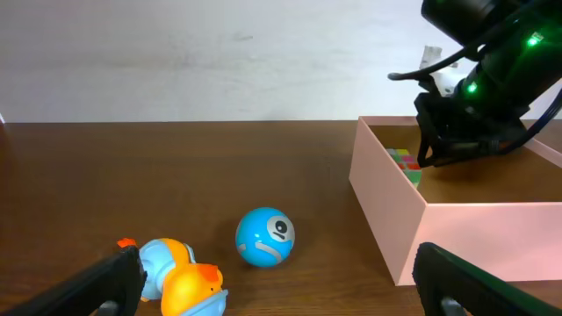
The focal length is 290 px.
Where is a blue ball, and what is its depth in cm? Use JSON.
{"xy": [264, 231], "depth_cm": 26.0}
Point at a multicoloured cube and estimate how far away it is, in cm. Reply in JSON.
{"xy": [405, 159], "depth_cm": 36.9}
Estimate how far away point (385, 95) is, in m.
0.606
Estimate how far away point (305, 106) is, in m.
0.610
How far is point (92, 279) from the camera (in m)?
0.071
